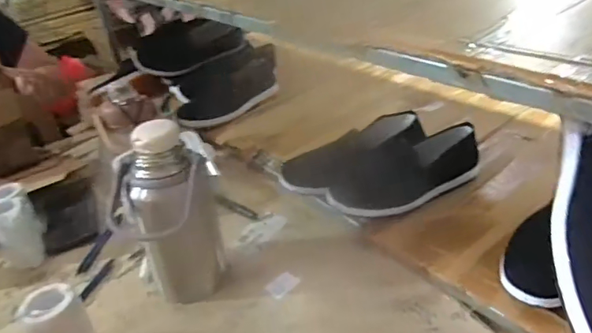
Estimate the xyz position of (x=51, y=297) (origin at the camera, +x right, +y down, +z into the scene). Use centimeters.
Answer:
(-26.0, 13.8, 54.2)

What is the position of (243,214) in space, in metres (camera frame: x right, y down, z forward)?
(-0.082, 0.074, 0.775)

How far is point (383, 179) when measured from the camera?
771 millimetres

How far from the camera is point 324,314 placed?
61.1 cm

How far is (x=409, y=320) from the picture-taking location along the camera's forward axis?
58.6 centimetres

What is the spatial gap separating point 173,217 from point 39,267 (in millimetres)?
277

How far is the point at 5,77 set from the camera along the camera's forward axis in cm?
94.2

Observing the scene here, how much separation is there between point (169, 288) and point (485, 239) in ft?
1.36

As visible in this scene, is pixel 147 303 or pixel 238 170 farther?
pixel 238 170

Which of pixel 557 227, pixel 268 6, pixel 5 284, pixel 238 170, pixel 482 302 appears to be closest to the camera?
pixel 557 227

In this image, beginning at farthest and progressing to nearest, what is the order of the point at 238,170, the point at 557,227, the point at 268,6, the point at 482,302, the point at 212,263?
the point at 268,6, the point at 238,170, the point at 212,263, the point at 482,302, the point at 557,227

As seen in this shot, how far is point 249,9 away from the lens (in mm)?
1058

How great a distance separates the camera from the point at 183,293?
0.64 metres

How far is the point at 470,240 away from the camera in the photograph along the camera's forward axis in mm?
631

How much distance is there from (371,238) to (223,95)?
28.79 inches

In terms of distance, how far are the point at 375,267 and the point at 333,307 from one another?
78 millimetres

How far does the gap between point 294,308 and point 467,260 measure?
0.752 ft

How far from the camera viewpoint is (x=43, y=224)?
804 mm

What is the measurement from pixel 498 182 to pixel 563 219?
1.164 feet

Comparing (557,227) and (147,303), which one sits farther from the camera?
(147,303)

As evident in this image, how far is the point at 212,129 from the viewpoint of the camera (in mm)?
1023

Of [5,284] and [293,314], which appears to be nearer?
[293,314]

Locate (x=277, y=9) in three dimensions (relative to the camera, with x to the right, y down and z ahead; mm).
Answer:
(-41, -361, 1085)
